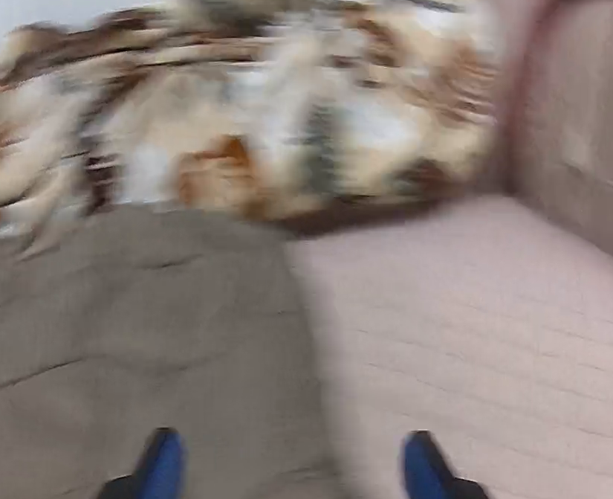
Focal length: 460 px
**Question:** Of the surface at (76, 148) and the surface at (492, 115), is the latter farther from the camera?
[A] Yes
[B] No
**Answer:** A

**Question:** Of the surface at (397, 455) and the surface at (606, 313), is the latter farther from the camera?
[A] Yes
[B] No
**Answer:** A

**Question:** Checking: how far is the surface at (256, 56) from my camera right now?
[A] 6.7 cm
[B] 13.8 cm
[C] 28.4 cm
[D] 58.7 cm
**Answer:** D

